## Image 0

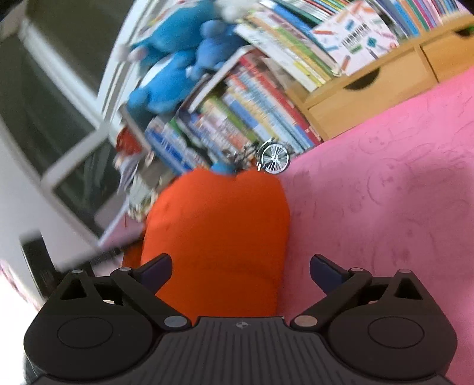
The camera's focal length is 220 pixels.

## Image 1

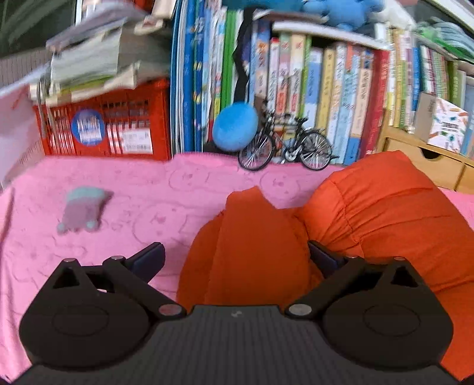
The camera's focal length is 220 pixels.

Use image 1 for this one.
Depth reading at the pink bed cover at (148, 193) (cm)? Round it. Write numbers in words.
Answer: Twenty-eight centimetres.
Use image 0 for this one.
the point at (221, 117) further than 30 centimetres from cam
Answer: Yes.
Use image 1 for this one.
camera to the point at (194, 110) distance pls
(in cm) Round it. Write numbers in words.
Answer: Thirty-four centimetres.
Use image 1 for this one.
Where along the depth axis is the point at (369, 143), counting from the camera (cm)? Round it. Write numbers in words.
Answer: Thirty-two centimetres.
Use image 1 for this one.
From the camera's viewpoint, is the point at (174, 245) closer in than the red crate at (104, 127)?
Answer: Yes.
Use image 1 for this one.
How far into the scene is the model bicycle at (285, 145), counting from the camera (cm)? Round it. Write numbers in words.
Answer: Thirty-five centimetres.
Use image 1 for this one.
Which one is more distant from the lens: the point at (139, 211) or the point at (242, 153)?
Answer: The point at (242, 153).
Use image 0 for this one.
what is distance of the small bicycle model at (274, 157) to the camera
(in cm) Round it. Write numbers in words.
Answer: Forty-six centimetres.
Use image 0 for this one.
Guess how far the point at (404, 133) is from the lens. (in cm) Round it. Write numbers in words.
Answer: Twenty-two centimetres.
